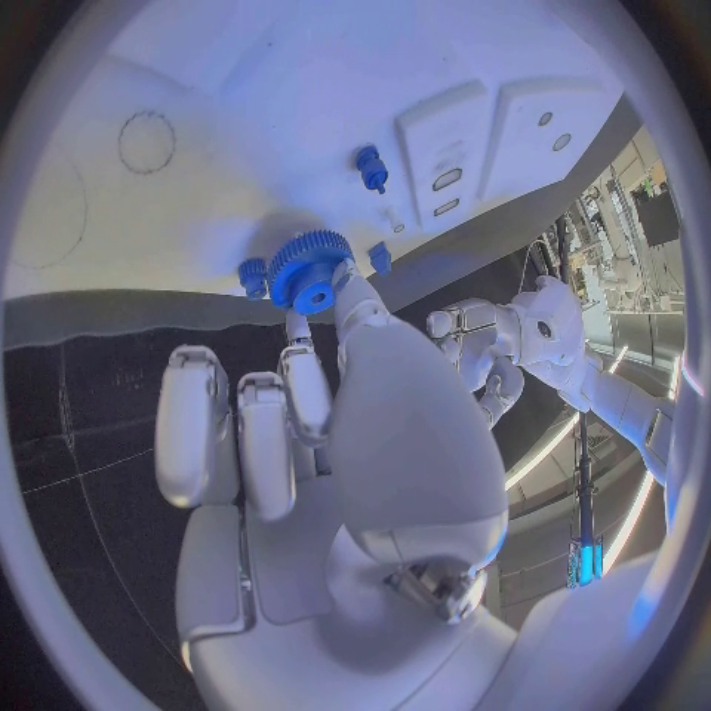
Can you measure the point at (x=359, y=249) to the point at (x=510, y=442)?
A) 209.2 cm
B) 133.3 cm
B
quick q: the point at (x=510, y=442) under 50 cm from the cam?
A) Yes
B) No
B
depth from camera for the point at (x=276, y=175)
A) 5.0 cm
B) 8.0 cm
B
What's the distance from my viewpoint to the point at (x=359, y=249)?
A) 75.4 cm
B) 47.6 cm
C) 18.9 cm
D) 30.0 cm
C
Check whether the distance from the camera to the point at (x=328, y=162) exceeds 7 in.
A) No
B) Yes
A
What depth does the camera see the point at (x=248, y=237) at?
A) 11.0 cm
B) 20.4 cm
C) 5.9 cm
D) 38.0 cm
A
